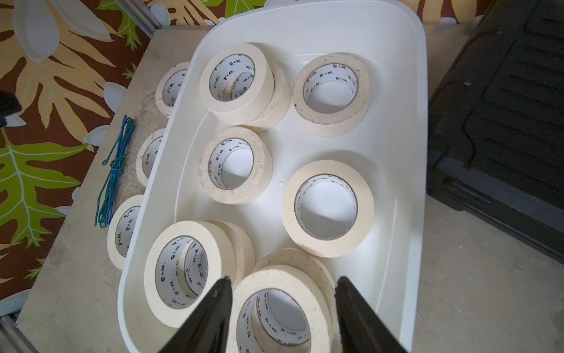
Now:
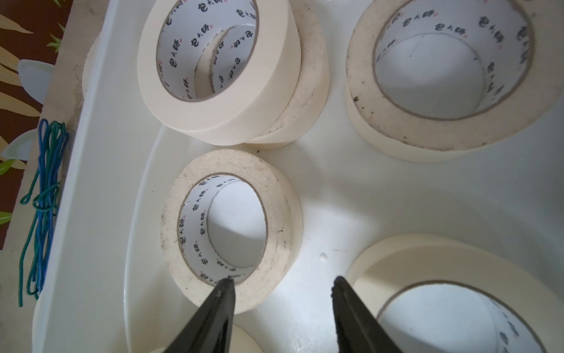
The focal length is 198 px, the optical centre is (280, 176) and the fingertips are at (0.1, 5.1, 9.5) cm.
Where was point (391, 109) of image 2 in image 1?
[308, 109]
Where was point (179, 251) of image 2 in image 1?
[208, 175]
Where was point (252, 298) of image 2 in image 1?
[244, 192]
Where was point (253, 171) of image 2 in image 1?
[249, 136]
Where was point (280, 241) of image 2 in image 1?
[259, 165]
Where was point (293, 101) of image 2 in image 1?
[269, 105]
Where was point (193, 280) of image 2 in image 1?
[214, 188]
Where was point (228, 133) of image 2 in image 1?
[238, 117]
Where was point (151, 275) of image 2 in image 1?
[189, 194]
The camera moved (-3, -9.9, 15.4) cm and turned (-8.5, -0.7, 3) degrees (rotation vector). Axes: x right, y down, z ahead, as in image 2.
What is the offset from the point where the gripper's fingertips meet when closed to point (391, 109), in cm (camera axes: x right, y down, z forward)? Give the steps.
In image 1: (308, 109)
Lens distortion: small
With the camera's turn undone = (308, 109) rotated by (8.5, 0.7, -3) degrees = (308, 73)
Parallax in x = 308 − 391 = -83 px
Pixels from centre = 308 − 280 = 28 px
Depth = (focal length × move right − pixels from centre × move ahead) / parallax = (198 × (-3) − 28 × 15.4) / (-83) = (-594 − 431.2) / (-83) = -1025.2 / (-83) = 12.4 cm
Right of the camera ≈ 7.0 cm
Down from the camera ≈ -3.9 cm
From the fingertips = (right, down, depth) − fingertips = (7.0, -3.9, 12.4) − (0.1, 5.1, 9.5) = (6.9, -9.0, 2.9) cm
Between the fingers? no
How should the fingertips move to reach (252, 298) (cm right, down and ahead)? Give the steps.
In image 1: (244, 192)
Lens distortion: small
With the camera's turn undone = (244, 192) rotated by (8.5, 0.7, -3) degrees = (247, 164)
Parallax in y = 164 − 298 = -134 px
Pixels from centre = 164 − 176 = -12 px
Depth = (focal length × move down − pixels from centre × move ahead) / parallax = (198 × (-9.9) − (-12) × 15.4) / (-134) = (-1960.2 − (-184.8)) / (-134) = -1775.4 / (-134) = 13.2 cm
Right of the camera ≈ -1.9 cm
Down from the camera ≈ 7.6 cm
From the fingertips = (right, down, depth) − fingertips = (-1.9, 7.6, 13.2) − (0.1, 5.1, 9.5) = (-2.0, 2.5, 3.7) cm
Between the fingers? no
